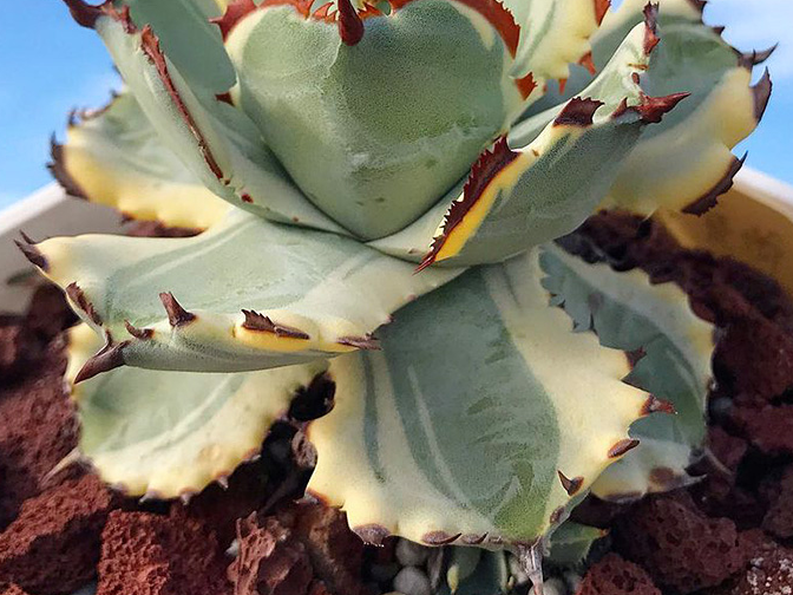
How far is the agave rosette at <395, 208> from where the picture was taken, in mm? 211 millimeters
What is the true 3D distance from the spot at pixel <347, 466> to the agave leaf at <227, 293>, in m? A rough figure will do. 0.03 meters
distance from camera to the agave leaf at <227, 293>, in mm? 205 millimeters
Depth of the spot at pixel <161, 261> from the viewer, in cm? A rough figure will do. 21 centimeters
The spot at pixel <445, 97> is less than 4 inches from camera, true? No
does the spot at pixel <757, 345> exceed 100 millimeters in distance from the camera Yes
